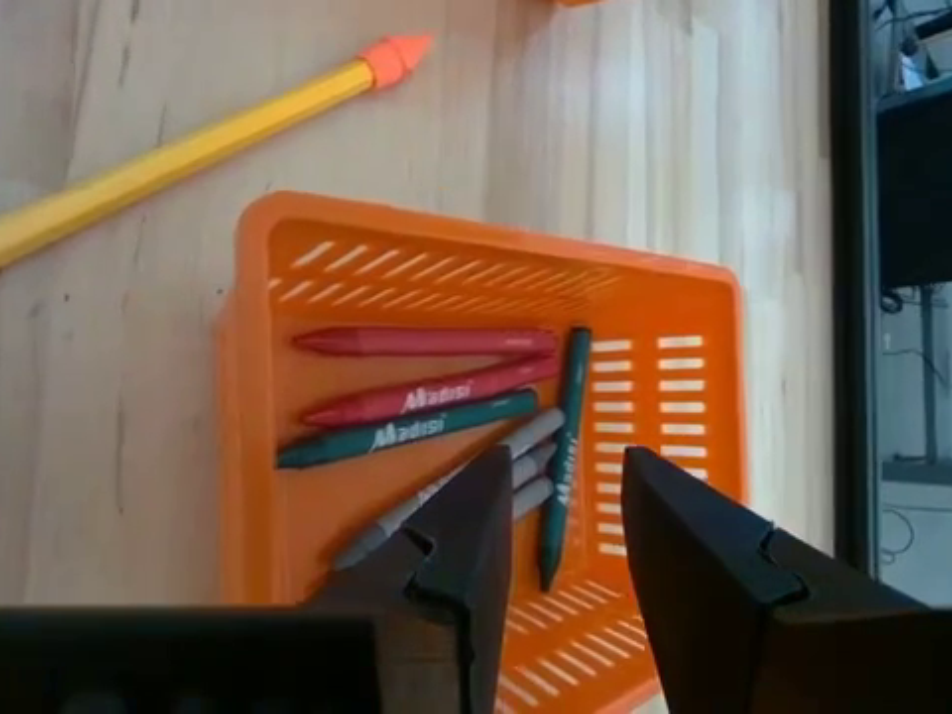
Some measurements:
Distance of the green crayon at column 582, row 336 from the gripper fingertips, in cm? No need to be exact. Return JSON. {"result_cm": 12}
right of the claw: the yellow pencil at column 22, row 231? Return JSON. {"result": false}
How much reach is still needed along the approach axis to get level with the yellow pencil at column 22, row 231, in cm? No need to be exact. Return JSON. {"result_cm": 3}
